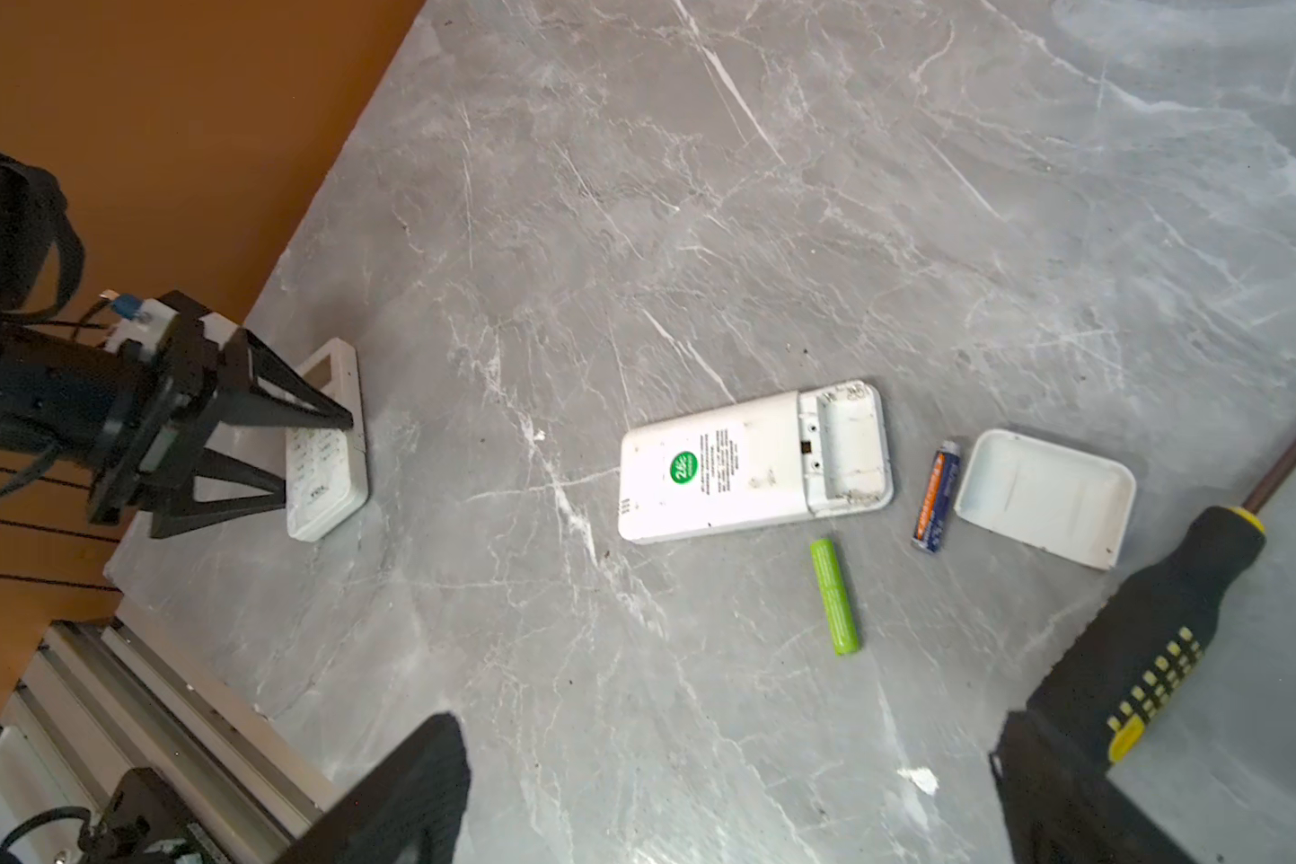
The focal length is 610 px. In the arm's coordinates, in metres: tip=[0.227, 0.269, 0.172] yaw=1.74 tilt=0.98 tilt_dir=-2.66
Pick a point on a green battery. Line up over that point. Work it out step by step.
Green battery: pixel (830, 577)
Going straight down, the gripper lands at: (902, 721)
Gap right in the image ≈ -0.021 m
Gap up in the image ≈ 0.049 m
Image right, in the arm's axes = (cos(yaw), sin(yaw)) = (cos(1.74), sin(1.74)) = (-0.168, 0.986)
Image up, in the arm's axes = (-sin(yaw), cos(yaw)) = (-0.986, -0.168)
Move = gap right · image right + gap up · image up = -0.021 · (-0.168, 0.986) + 0.049 · (-0.986, -0.168) = (-0.045, -0.029) m
Target = tip + move = (0.227, 0.269) + (-0.045, -0.029) = (0.182, 0.240) m
Length of the move = √((-0.045)² + (-0.029)²) = 0.054 m
Lined up already (within 0.02 m)? 0.054 ≥ 0.02, so no
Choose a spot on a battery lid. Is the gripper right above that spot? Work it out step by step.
Battery lid: pixel (1039, 491)
Going straight down, the gripper lands at: (902, 721)
Gap right in the image ≈ 0.062 m
Gap up in the image ≈ 0.075 m
Image right, in the arm's axes = (cos(yaw), sin(yaw)) = (cos(1.74), sin(1.74)) = (-0.168, 0.986)
Image up, in the arm's axes = (-sin(yaw), cos(yaw)) = (-0.986, -0.168)
Move = gap right · image right + gap up · image up = 0.062 · (-0.168, 0.986) + 0.075 · (-0.986, -0.168) = (-0.084, 0.049) m
Target = tip + move = (0.227, 0.269) + (-0.084, 0.049) = (0.143, 0.318) m
Length of the move = √((-0.084)² + 0.049²) = 0.097 m
Lined up (within 0.02 m)? 0.097 ≥ 0.02, so no
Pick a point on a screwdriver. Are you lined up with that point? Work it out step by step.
Screwdriver: pixel (1117, 674)
Going straight down, the gripper lands at: (902, 721)
Gap right in the image ≈ 0.070 m
Gap up in the image ≈ 0.012 m
Image right, in the arm's axes = (cos(yaw), sin(yaw)) = (cos(1.74), sin(1.74)) = (-0.168, 0.986)
Image up, in the arm's axes = (-sin(yaw), cos(yaw)) = (-0.986, -0.168)
Move = gap right · image right + gap up · image up = 0.070 · (-0.168, 0.986) + 0.012 · (-0.986, -0.168) = (-0.024, 0.067) m
Target = tip + move = (0.227, 0.269) + (-0.024, 0.067) = (0.203, 0.336) m
Length of the move = √((-0.024)² + 0.067²) = 0.071 m
Lined up (within 0.02 m)? 0.071 ≥ 0.02, so no
